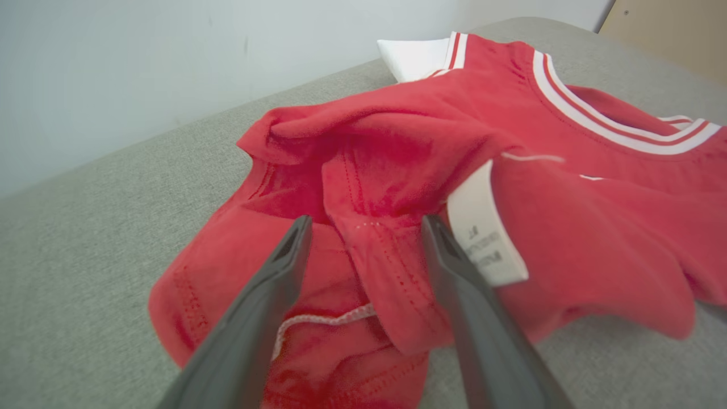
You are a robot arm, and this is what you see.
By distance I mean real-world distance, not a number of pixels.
Between point (95,102) and point (458,56), how far is it? Roughly is fine. 0.39 m
Report the depth value at point (462,278). Roughly is fine. 0.08 m
From the camera, how far is point (595,111)? Roughly is fine. 0.20 m
Depth of point (454,287) from the viewer? Roughly is fine. 0.08 m
Which has the larger depth value, point (491,107) or point (263,37)? point (263,37)
Could you estimate how far point (95,102) is from the camera? Roughly is fine. 0.29 m
How far is point (263,37) away from point (595,111)? Roughly is fine. 0.39 m
Estimate the camera's range to point (458,56). Roughly is fine. 0.24 m
